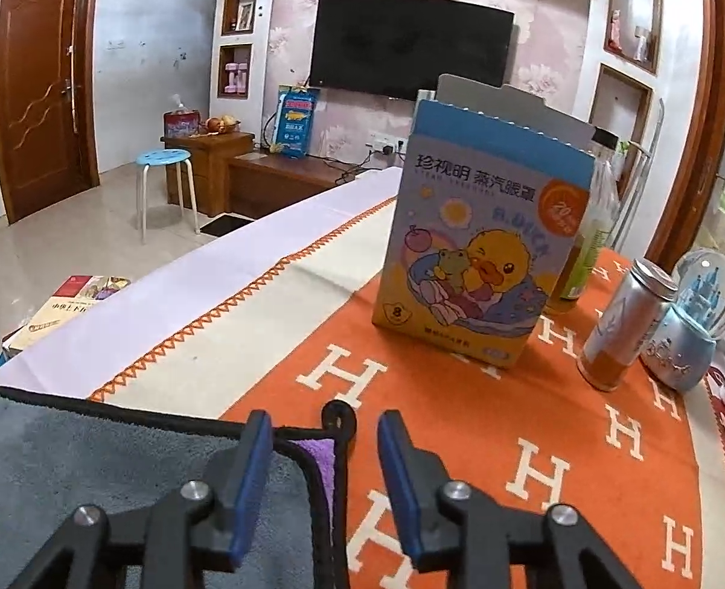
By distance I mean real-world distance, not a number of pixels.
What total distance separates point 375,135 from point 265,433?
7.101 feet

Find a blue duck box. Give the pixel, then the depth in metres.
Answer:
(492, 247), 0.234 metres

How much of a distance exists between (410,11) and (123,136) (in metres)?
2.68

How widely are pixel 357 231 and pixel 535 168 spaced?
0.27 meters

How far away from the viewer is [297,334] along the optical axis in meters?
0.27

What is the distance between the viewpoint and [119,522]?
5.7 centimetres

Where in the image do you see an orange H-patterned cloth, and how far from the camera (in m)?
(534, 453), 0.212 m

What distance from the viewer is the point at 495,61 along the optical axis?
1.50 m

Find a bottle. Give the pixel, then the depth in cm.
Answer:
[587, 247], 31.9 cm

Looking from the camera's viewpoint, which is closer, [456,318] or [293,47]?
[456,318]

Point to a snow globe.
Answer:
(695,320)

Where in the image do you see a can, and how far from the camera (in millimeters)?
(623, 325), 253 millimeters

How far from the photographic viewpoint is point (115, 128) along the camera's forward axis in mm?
2532

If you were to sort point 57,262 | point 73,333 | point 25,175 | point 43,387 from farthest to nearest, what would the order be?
point 25,175 > point 57,262 > point 73,333 > point 43,387

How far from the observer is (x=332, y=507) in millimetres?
159

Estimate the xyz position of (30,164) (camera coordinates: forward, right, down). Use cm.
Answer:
(193.6, -261.9, -114.8)

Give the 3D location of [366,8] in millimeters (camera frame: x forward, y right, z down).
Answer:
(1610, 71, -1607)

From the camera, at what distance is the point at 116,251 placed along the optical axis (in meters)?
1.70

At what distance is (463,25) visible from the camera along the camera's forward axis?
1469mm

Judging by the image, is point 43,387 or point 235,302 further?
point 235,302

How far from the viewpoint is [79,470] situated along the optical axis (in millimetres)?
133

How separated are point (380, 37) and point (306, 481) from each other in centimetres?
213.9
